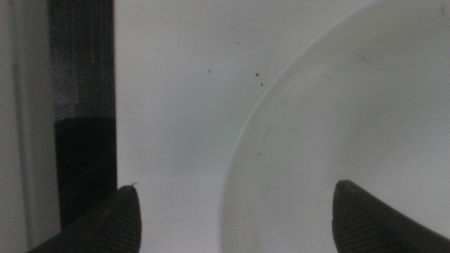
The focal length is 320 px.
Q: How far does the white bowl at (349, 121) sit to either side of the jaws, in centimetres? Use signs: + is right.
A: 4.7
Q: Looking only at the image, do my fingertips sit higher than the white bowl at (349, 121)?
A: no
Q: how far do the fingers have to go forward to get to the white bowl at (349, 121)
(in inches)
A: 0.9
